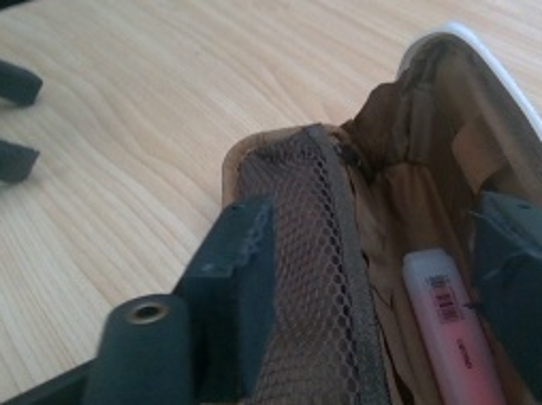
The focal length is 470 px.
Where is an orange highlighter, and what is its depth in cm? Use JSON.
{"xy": [455, 339], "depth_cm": 19.4}
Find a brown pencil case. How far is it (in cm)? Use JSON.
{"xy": [372, 182], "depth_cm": 24.8}
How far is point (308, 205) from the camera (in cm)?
19.4
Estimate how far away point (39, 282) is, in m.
0.229
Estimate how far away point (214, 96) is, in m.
0.330
